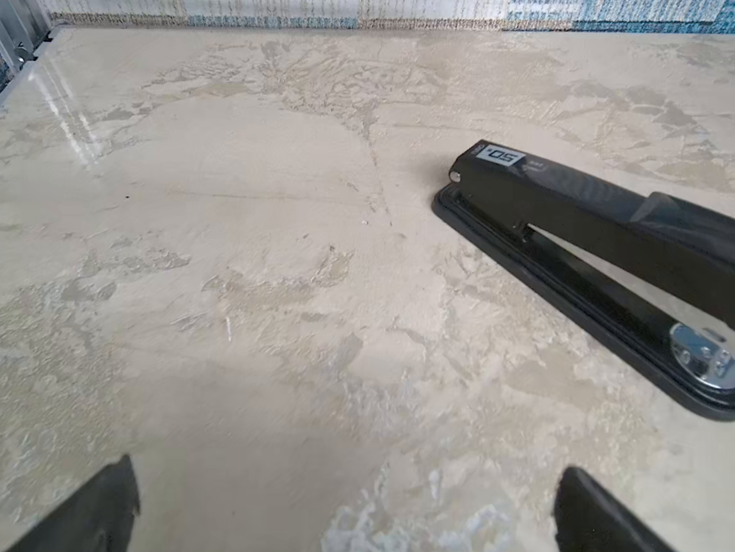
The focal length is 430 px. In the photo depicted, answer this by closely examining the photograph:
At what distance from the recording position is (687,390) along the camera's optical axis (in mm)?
184

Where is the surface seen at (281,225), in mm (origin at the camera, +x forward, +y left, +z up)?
(230, 48, 26)

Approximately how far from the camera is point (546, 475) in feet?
0.56

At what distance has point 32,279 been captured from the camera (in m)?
0.20

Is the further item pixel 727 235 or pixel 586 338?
pixel 586 338

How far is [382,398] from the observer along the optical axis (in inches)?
7.18

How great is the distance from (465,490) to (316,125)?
0.21 metres

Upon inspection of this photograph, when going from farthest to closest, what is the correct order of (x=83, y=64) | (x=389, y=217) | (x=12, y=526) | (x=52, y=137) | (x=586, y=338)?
1. (x=83, y=64)
2. (x=52, y=137)
3. (x=389, y=217)
4. (x=586, y=338)
5. (x=12, y=526)

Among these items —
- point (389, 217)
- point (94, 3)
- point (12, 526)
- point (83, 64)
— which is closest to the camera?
point (12, 526)

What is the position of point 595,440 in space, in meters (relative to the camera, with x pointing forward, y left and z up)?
(0.179, -0.089, -0.059)

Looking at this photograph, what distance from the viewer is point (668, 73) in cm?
33.3

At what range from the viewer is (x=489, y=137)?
0.28 metres

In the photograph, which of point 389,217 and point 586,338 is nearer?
point 586,338

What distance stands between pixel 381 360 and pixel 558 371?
0.251 ft

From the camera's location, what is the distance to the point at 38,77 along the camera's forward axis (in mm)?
296

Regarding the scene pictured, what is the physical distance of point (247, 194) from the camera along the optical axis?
241 mm

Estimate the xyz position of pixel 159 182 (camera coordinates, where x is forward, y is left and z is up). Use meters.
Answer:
(0.243, 0.123, 0.052)

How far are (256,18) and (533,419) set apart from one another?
374 millimetres

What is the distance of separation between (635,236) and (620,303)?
0.150 ft

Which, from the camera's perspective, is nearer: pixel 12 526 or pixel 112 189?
pixel 12 526

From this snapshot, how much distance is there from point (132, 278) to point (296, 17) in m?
0.28

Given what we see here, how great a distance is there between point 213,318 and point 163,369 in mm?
29

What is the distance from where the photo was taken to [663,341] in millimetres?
194
